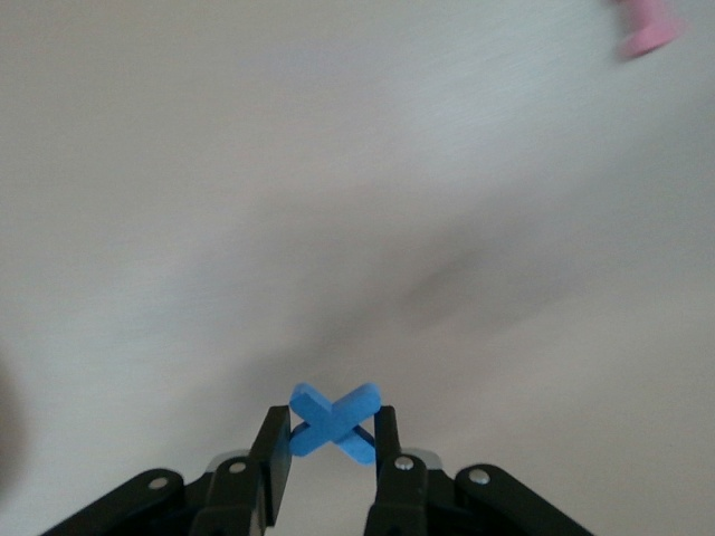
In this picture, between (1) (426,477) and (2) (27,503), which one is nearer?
(1) (426,477)

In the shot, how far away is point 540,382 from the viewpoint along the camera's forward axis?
22.2 centimetres

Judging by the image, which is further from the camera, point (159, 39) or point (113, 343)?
point (113, 343)

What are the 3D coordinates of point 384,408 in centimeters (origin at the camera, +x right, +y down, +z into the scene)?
(0.9, 5.0, 15.6)

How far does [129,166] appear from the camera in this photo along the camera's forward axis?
8.64 inches

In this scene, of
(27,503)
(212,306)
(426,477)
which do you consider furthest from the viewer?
(27,503)

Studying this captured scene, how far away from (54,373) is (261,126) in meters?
0.19

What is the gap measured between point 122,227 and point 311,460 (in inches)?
6.49

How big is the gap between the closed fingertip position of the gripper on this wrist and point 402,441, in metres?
0.09

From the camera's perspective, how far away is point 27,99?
21.7cm

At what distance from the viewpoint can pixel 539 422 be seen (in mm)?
227

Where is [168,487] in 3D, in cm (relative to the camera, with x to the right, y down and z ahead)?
(-4.8, 5.4, 10.6)

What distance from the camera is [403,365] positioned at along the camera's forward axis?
22.8cm

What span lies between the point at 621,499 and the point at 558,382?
7.9cm

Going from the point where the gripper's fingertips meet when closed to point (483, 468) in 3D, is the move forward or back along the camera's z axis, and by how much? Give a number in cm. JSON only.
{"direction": "back", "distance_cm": 5.4}

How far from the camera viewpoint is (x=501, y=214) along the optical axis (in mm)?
207

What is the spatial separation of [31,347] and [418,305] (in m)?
0.22

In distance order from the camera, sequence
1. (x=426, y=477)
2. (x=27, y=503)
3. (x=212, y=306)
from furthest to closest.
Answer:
(x=27, y=503) > (x=212, y=306) > (x=426, y=477)

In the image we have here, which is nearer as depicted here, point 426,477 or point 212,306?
point 426,477

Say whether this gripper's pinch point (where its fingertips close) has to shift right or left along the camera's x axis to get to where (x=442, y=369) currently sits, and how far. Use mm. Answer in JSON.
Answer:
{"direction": "right", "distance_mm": 54}

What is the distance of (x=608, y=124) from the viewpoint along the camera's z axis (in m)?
0.19

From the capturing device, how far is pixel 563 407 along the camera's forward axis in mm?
224

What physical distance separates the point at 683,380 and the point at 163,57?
301 mm

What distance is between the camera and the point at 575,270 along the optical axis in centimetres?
20.8

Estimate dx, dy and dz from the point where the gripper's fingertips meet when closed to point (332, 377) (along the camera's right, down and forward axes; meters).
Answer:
(-0.004, -0.001, 0.070)

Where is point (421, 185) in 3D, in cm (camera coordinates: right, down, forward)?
(3.0, -4.0, 20.7)

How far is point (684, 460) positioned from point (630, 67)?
0.652ft
